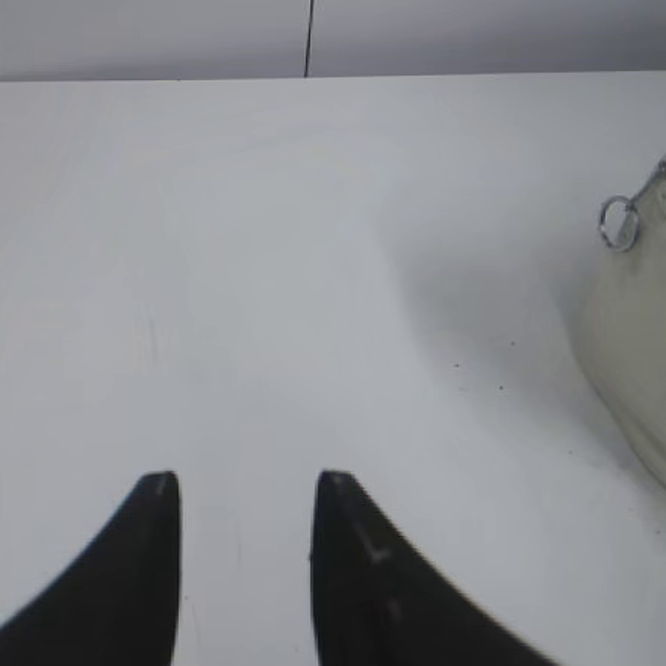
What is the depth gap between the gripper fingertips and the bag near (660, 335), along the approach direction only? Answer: 24.3 cm.
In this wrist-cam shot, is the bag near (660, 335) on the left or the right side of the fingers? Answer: Right.
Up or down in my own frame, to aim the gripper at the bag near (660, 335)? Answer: Down.
